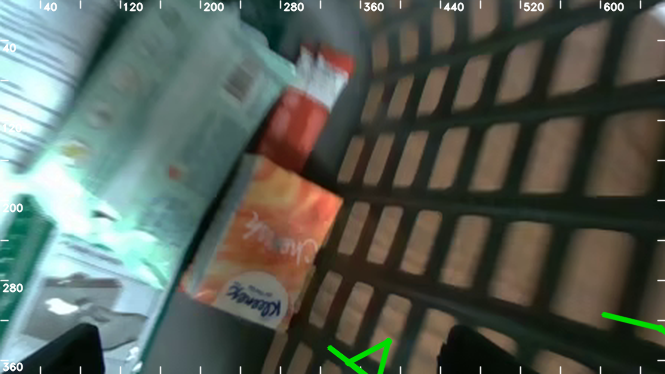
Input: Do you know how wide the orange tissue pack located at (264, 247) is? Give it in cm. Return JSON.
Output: {"value_cm": 5.3}
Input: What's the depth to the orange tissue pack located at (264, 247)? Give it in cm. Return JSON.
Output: {"value_cm": 22.4}
